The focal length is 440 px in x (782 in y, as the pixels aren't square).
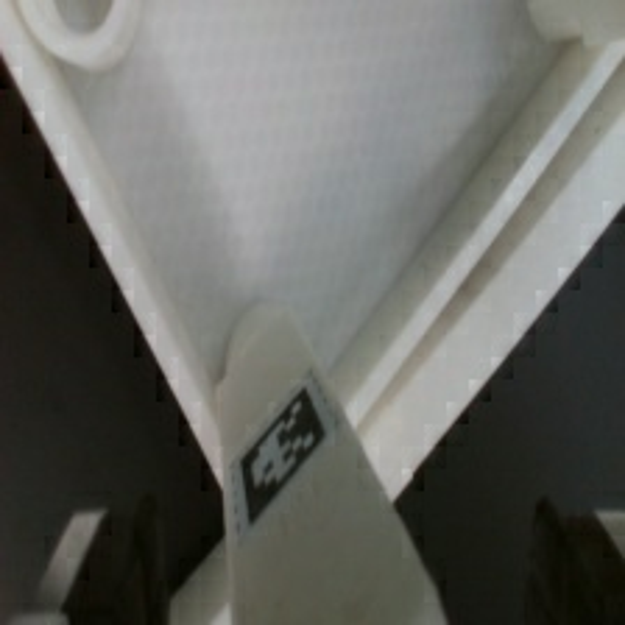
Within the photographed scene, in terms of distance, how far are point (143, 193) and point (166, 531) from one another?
79 millimetres

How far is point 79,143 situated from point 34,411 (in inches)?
2.55

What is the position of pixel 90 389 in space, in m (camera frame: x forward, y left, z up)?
(0.172, 0.088, -0.018)

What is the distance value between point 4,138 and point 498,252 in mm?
187

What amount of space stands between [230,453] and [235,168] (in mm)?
83

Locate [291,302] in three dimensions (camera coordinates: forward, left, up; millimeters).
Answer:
(185, 11, 1)

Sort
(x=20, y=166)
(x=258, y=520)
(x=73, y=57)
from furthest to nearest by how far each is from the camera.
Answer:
(x=20, y=166) > (x=73, y=57) > (x=258, y=520)

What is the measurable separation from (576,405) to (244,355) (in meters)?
0.180

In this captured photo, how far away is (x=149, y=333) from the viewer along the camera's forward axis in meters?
0.148

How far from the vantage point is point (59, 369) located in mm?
168

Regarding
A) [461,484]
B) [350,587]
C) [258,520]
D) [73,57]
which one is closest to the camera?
[350,587]

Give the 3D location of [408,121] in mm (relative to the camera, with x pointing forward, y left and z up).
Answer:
(189, -39, 45)

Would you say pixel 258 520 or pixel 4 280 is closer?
pixel 258 520

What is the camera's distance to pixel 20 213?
16.0cm

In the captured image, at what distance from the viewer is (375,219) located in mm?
190

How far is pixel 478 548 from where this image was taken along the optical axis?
22.6 cm

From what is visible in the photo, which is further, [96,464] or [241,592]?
[96,464]

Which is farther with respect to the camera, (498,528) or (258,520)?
(498,528)

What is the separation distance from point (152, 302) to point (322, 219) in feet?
0.233

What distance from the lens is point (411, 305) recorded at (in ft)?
0.588

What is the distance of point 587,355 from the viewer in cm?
22.9

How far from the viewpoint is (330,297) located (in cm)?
18.9

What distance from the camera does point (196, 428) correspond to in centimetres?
15.5
